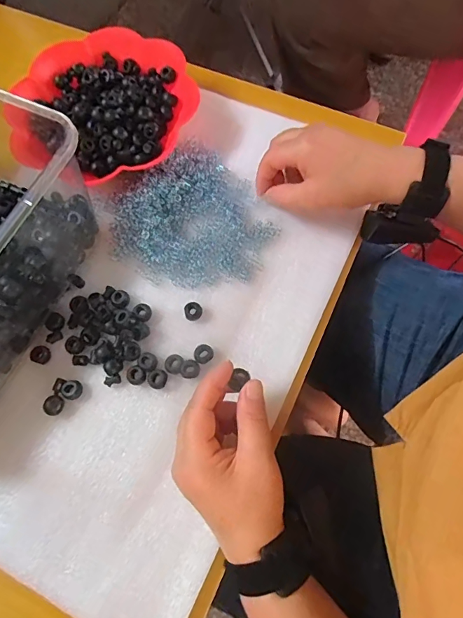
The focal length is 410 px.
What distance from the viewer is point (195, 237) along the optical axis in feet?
1.385

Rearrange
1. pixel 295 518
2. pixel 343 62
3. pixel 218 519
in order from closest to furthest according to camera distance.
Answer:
pixel 218 519 < pixel 295 518 < pixel 343 62

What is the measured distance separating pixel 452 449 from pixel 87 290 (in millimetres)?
343

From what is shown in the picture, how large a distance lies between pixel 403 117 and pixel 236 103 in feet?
2.552

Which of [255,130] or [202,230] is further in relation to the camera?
[255,130]

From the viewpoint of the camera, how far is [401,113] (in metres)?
1.067

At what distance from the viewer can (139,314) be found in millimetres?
396

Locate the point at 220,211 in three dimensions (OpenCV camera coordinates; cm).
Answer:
(-1.1, -10.1, 42.8)

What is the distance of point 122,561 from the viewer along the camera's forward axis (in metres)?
0.333

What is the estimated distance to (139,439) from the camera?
36.8 cm

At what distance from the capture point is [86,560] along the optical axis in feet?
1.095

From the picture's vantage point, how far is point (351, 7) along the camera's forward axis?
622 millimetres

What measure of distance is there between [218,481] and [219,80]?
444 mm

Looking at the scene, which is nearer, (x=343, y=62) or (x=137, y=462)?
(x=137, y=462)

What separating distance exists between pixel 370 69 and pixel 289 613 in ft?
3.870

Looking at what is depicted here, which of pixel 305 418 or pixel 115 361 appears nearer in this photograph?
pixel 115 361

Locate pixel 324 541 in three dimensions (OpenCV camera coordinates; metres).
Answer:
(0.075, 0.187, 0.332)

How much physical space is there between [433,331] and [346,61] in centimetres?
55.7

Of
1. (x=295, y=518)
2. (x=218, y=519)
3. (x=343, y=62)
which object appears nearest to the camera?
(x=218, y=519)

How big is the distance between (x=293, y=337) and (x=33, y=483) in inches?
10.38

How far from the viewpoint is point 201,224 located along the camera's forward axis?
0.426m

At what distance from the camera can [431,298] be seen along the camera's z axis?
42.8 cm

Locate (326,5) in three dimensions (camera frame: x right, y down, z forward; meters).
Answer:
(0.143, -0.458, 0.625)
